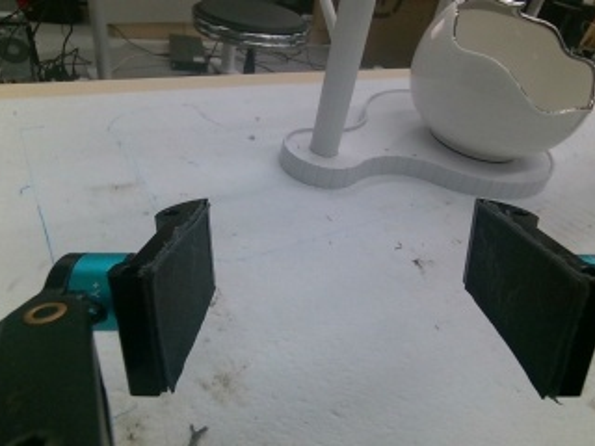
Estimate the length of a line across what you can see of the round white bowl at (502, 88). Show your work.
True size ≈ 12.3 cm
Edges: (426, 34), (567, 134)
Size in the image = √((567 − 426)² + (134 − 34)²) = 173 px
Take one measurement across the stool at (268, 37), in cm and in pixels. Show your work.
True size ≈ 25.6 cm
Edges: (209, 37), (305, 37)
Size in the image = 305 − 209 = 96 px
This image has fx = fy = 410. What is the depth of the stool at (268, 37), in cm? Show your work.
Distance from the camera = focal length × true size / size in the image = 410 × 25.6 / 96 = 109.3 cm
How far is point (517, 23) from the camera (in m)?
0.325
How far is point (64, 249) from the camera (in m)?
0.192
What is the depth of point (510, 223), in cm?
9.1
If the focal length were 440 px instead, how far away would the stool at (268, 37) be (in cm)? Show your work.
Distance from the camera = focal length × true size / size in the image = 440 × 25.6 / 96 = 117.3 cm
